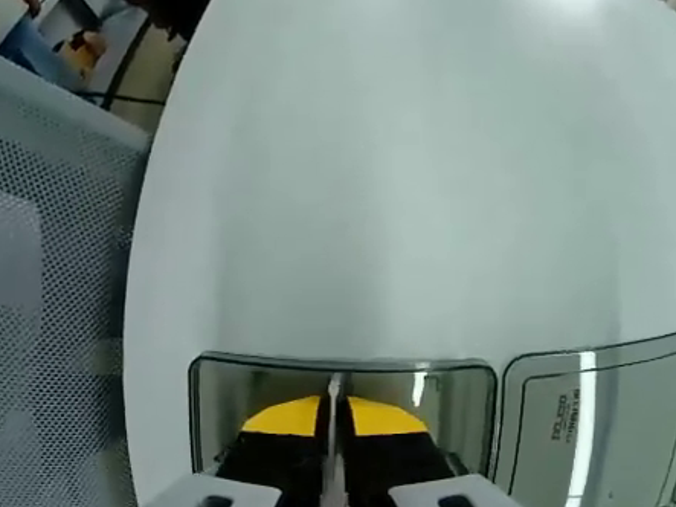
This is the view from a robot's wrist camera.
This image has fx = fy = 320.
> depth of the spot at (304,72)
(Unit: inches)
7.5 inches.
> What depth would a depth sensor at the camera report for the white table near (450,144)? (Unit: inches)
6.7 inches.
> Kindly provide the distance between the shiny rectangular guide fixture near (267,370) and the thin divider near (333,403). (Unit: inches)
1.5 inches.
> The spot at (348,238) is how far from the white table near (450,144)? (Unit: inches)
3.2 inches.
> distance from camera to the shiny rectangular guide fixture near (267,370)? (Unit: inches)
5.3 inches.
